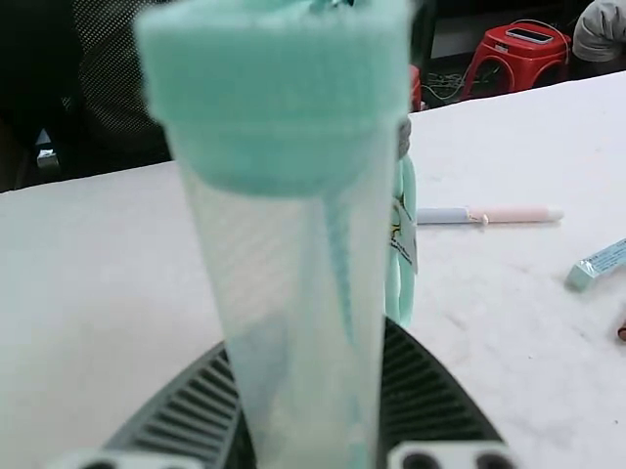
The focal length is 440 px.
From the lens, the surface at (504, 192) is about 33.5 cm away.
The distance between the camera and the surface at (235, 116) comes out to 10.6 cm.
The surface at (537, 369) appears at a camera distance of 23.5 cm.
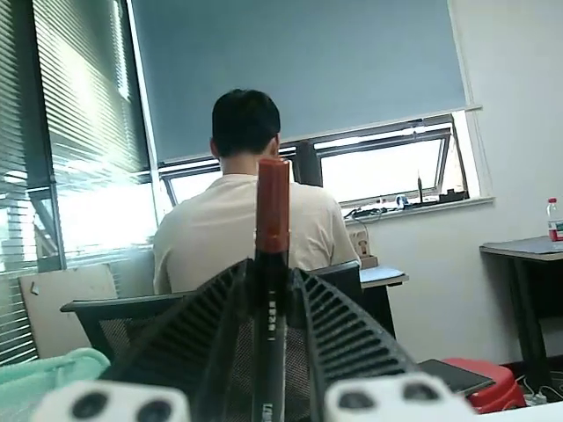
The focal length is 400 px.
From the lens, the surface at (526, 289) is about 203.8 cm away.
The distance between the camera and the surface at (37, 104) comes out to 131.0 cm.
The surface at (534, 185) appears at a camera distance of 225.6 cm.
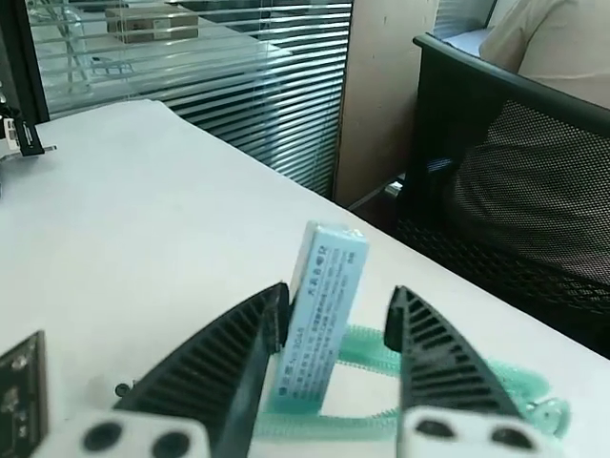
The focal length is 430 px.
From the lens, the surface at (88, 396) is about 32.5 cm away.
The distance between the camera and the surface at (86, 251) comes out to 44.4 cm.
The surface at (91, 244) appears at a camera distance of 45.2 cm.
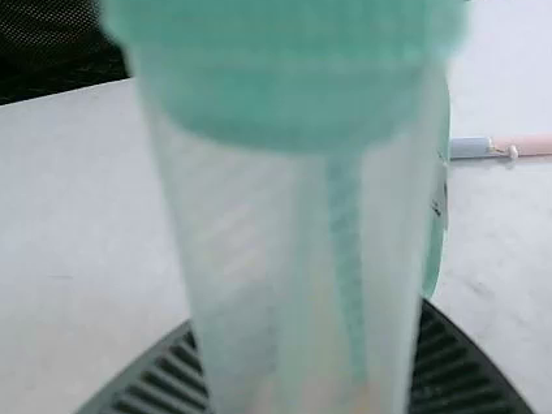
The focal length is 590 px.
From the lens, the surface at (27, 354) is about 28.3 cm away.
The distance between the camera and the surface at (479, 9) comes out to 41.7 cm.
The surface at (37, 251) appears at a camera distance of 32.8 cm.
